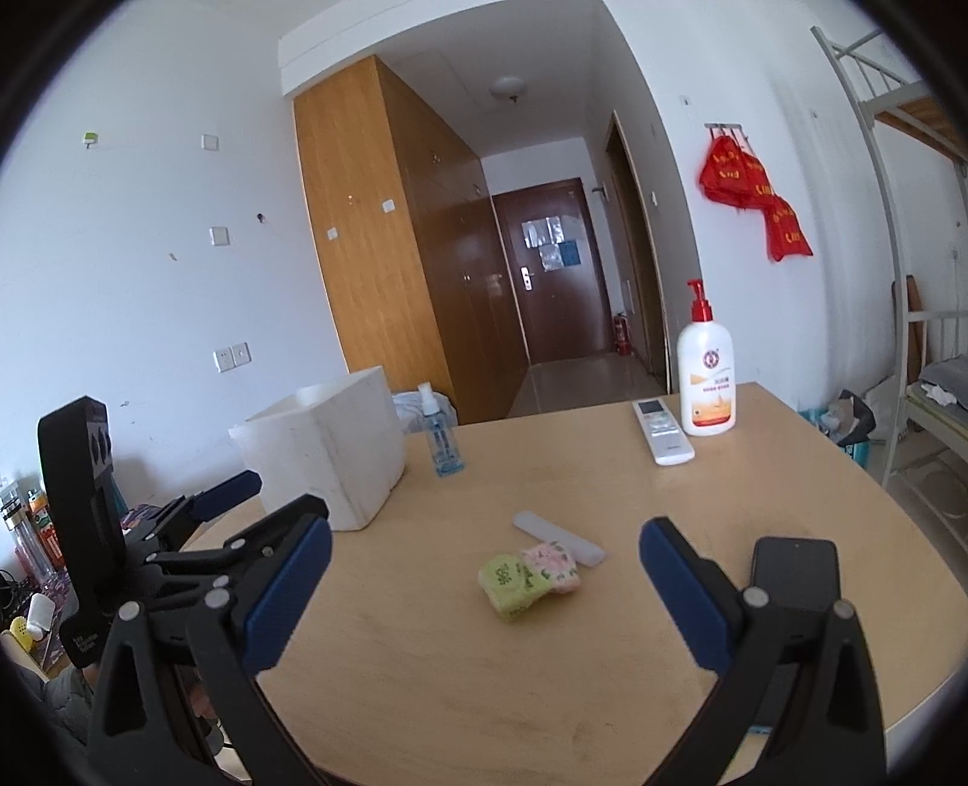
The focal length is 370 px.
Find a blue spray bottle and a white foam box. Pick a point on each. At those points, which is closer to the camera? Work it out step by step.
Blue spray bottle: pixel (445, 454), depth ≈ 50.1 cm
White foam box: pixel (331, 440), depth ≈ 38.3 cm
Compare the depths: 38.3 < 50.1
Closer: white foam box
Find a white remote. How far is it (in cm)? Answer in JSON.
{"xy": [670, 448], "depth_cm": 38.6}
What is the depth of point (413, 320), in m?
1.795
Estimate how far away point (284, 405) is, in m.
0.503
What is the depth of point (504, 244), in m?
3.848
